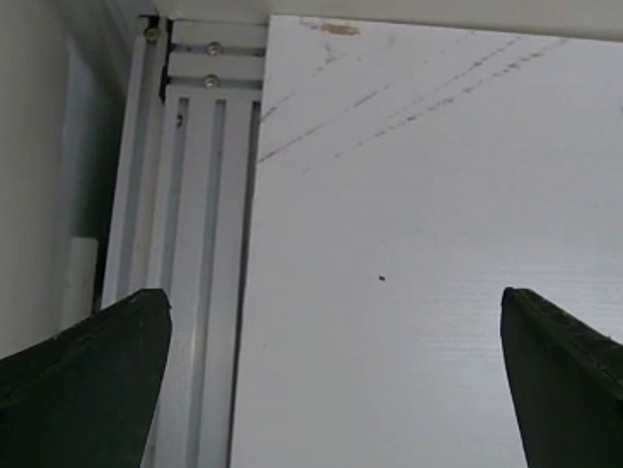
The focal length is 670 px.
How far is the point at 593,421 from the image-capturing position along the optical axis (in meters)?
0.09

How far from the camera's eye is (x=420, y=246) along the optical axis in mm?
498

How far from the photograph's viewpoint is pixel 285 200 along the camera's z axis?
506 millimetres

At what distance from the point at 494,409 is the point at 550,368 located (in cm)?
38.4

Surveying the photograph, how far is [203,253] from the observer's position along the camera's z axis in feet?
1.68

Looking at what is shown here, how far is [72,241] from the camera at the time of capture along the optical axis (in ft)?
1.99

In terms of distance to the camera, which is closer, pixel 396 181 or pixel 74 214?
pixel 396 181

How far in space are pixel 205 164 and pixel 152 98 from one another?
0.08 metres

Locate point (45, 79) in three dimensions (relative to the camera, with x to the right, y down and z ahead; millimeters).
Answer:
(-211, -123, 543)

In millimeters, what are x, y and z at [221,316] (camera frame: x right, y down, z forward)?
(-66, 61, 495)

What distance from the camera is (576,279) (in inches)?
19.38

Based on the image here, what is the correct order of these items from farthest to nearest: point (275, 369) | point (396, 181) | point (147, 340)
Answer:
1. point (396, 181)
2. point (275, 369)
3. point (147, 340)

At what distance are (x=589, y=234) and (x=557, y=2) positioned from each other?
0.18m

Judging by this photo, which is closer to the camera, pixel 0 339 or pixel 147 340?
pixel 147 340

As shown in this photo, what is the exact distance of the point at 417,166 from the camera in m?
0.51

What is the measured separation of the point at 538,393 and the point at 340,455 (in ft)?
1.20

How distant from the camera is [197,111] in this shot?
541 millimetres

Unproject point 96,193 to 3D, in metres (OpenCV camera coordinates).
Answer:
(-0.200, -0.038, 0.638)

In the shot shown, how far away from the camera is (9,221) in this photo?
0.51m

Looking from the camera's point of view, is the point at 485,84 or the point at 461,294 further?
the point at 485,84

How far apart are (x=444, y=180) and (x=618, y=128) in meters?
0.15

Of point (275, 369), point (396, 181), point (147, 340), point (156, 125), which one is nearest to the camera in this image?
point (147, 340)

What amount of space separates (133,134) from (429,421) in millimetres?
321
